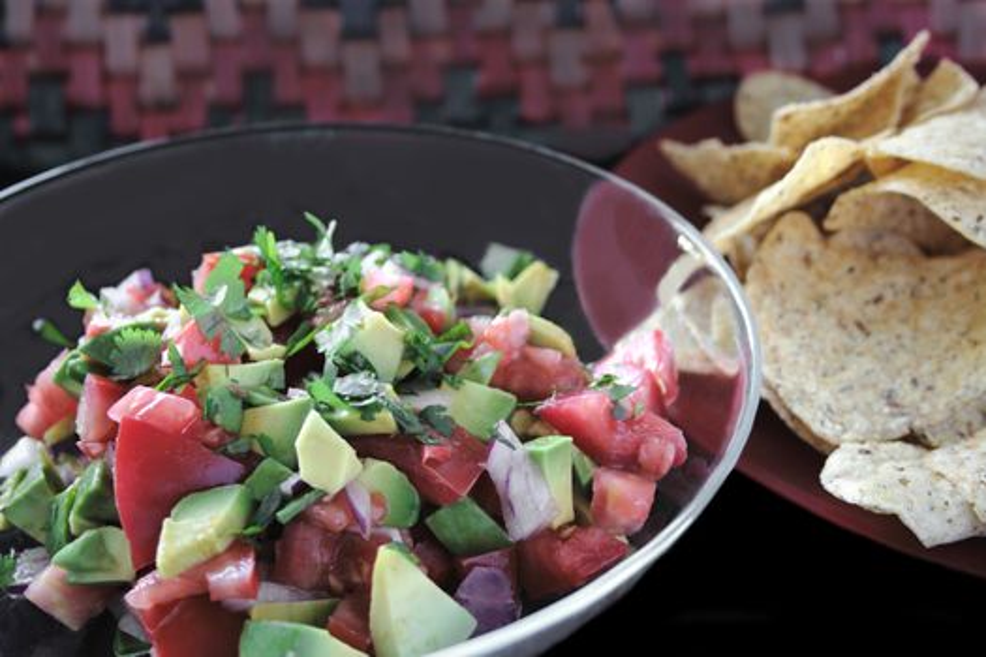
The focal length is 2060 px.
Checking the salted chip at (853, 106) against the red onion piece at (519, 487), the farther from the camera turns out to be the salted chip.
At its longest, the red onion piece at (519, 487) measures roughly 0.9 inches.
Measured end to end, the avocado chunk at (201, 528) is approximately 0.9 inches.
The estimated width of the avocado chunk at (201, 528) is 0.5 inches.
